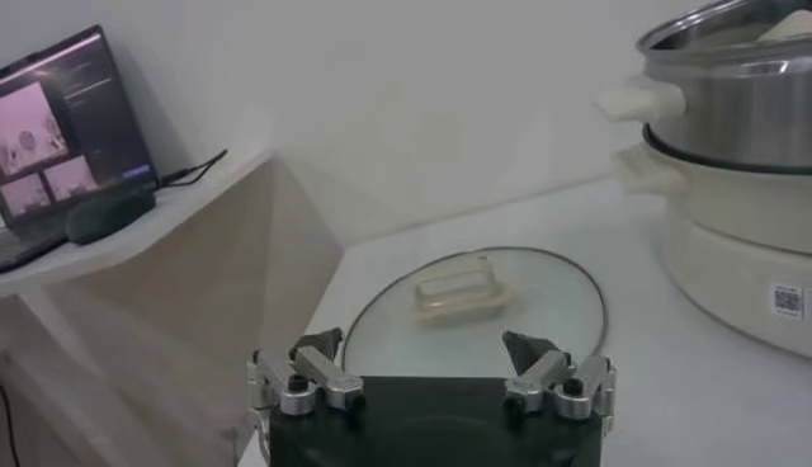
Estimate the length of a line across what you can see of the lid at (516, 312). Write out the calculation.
Real span ≈ 28.1 cm
Opposite edges: (362, 312), (605, 312)
Apparent span = 605 - 362 = 243 px
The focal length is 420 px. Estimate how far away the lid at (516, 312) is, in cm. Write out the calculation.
Depth = focal length × real span / apparent span = 420 × 28.1 / 243 = 48.6 cm
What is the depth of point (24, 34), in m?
0.67
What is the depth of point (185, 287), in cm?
84.1
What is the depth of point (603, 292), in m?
0.42
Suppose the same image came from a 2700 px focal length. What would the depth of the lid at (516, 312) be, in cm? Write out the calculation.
Depth = focal length × real span / apparent span = 2700 × 28.1 / 243 = 312.2 cm
